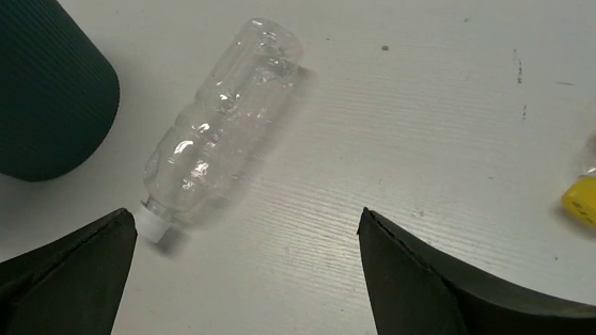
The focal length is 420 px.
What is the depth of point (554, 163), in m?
0.306
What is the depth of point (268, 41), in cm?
36.3
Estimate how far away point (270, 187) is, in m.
0.363
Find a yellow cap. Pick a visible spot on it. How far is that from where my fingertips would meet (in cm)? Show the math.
Where the fingertips would meet: at (246, 220), depth ≈ 14.9 cm
Yellow cap: at (582, 200), depth ≈ 26.5 cm
Ahead = object depth - fingertip depth = 26.5 - 14.9 = 11.6 cm
Right of the fingertips ≈ 21.1 cm
Down from the fingertips ≈ 0.0 cm
Distance = sqrt(ahead^2 + right^2 + down^2) = sqrt(11.6^2 + 21.1^2 + 0.0^2) = 24.1 cm
